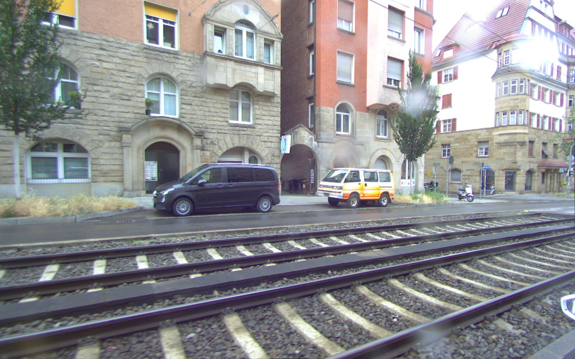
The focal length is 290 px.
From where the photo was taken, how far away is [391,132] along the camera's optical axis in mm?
18812

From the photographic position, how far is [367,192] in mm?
15198

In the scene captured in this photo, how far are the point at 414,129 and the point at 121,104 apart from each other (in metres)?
15.9

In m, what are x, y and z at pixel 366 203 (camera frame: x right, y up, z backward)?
(4.32, -1.17, -16.58)

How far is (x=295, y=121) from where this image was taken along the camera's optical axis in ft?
70.4

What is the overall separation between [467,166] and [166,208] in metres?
32.8

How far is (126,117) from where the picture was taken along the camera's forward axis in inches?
533

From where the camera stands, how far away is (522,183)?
1396 inches

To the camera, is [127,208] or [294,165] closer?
[127,208]

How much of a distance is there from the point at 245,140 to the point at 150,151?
16.1 feet

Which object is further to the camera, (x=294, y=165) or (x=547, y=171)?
(x=547, y=171)

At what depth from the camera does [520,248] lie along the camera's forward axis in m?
7.05

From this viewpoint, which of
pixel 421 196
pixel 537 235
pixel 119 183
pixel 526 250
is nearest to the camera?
pixel 526 250

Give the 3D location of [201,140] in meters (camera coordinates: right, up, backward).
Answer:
(-4.60, 2.05, -15.35)

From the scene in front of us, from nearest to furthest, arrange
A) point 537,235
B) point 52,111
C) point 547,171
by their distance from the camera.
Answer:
point 537,235 < point 52,111 < point 547,171

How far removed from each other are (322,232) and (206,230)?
3001mm

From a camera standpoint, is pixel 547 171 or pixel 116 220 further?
pixel 547 171

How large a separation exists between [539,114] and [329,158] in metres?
33.1

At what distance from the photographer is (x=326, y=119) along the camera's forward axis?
19578mm

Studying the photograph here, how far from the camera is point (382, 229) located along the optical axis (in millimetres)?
8837

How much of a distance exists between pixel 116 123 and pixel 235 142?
5712mm

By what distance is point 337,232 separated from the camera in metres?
8.23

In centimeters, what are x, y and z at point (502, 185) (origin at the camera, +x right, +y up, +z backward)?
(2511, -41, -3476)
